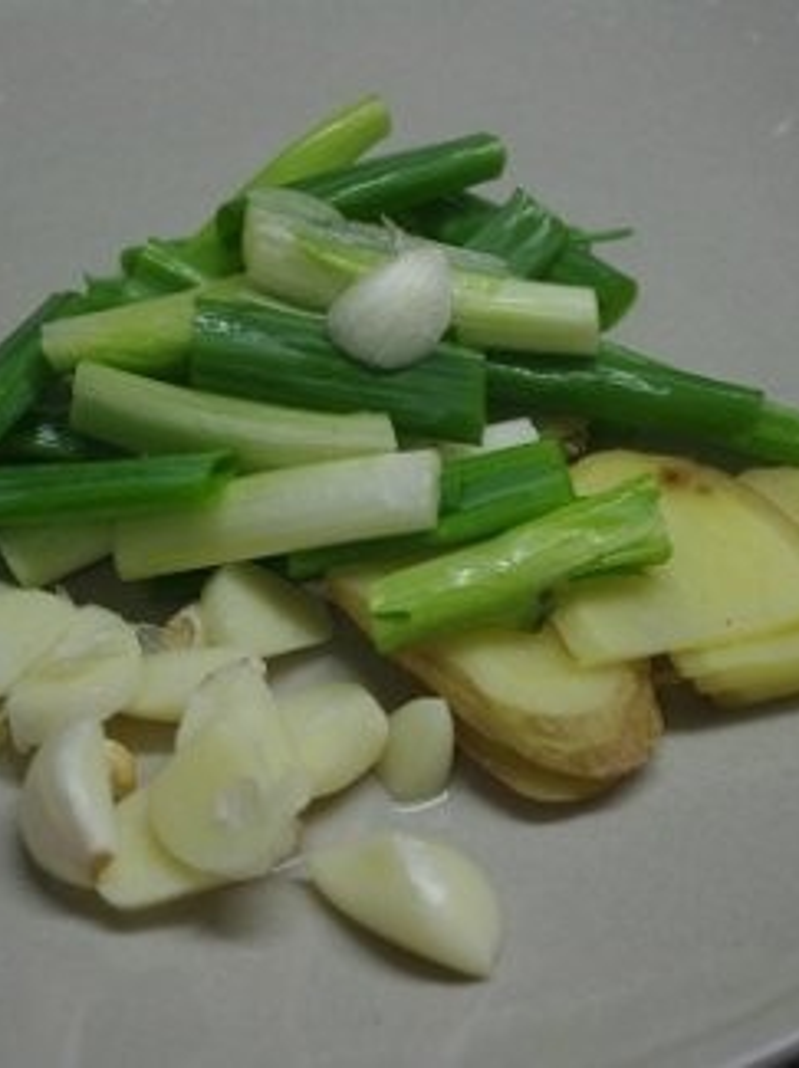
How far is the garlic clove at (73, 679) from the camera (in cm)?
40.9
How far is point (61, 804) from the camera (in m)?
0.389
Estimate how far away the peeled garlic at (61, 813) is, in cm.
39.5
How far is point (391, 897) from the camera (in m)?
0.383
